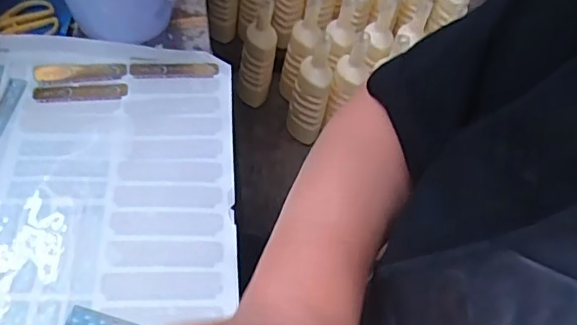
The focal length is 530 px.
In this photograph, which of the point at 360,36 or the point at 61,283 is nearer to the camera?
the point at 61,283

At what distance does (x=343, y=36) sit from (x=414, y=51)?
95.1 cm

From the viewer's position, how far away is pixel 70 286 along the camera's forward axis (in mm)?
397

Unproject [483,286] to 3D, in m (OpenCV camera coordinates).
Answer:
(0.086, 0.055, 0.242)

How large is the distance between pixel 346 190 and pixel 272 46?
3.028 ft

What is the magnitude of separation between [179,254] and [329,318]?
0.20m

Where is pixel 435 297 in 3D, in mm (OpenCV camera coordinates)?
(70, 65, 258)

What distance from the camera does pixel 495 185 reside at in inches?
10.24

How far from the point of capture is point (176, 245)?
43.3cm

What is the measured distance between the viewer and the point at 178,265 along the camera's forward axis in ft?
1.38

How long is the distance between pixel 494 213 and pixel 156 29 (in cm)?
43.0

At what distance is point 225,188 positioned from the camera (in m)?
0.48

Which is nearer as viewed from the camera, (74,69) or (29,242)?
(29,242)

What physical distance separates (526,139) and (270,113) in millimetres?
1115

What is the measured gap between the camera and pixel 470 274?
249mm

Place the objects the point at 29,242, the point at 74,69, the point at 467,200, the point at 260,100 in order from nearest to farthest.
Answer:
the point at 467,200, the point at 29,242, the point at 74,69, the point at 260,100

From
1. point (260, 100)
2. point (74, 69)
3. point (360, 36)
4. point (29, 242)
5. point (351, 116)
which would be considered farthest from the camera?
point (260, 100)

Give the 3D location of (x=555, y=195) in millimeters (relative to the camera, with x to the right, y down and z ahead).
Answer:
(109, 14, 230)

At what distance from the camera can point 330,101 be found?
4.149ft

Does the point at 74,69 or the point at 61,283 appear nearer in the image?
the point at 61,283

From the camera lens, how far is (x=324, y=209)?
12.46 inches

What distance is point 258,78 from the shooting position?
1276mm

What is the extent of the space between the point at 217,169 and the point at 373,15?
1.13m
